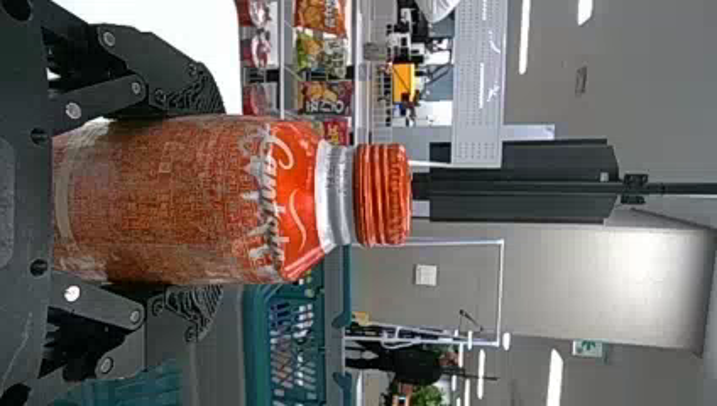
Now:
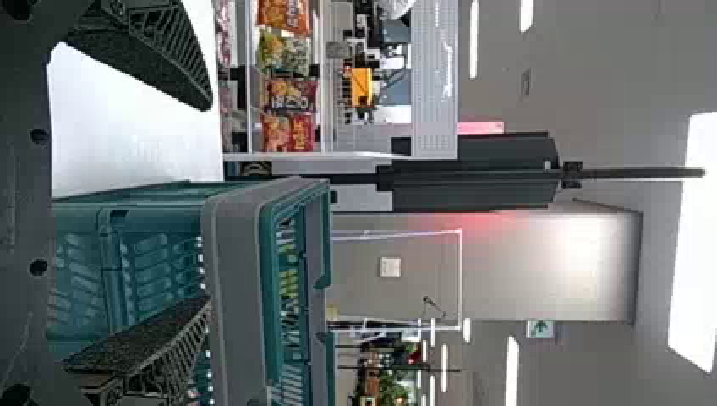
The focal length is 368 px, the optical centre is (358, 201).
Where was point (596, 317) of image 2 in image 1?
[653, 342]
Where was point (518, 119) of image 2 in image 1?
[571, 119]
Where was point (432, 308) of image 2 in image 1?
[468, 322]
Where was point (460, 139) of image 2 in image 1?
[505, 146]
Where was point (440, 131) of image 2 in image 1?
[483, 138]
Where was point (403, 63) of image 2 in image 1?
[448, 58]
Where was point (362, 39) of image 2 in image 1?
[406, 34]
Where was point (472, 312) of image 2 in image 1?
[512, 327]
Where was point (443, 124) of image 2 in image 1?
[487, 130]
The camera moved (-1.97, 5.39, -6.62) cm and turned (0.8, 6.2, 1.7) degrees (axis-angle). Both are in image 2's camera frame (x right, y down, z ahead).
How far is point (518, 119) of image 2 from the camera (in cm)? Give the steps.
Match in image 1: (571, 119)
Lens distortion: small
Without the rotation = (571, 119) rotated by (-0.8, -6.2, -1.7) degrees = (518, 123)
Parallax in y = 123 - 119 = 4 px, too small to triangulate
Depth by eye: about 427.3 cm
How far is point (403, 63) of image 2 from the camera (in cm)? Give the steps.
Match in image 1: (448, 58)
Lens distortion: small
Without the rotation = (448, 58) rotated by (-0.8, -6.2, -1.7) degrees = (402, 65)
Parallax in y = 65 - 63 = 2 px, too small to triangulate
Depth by eye: about 894.7 cm
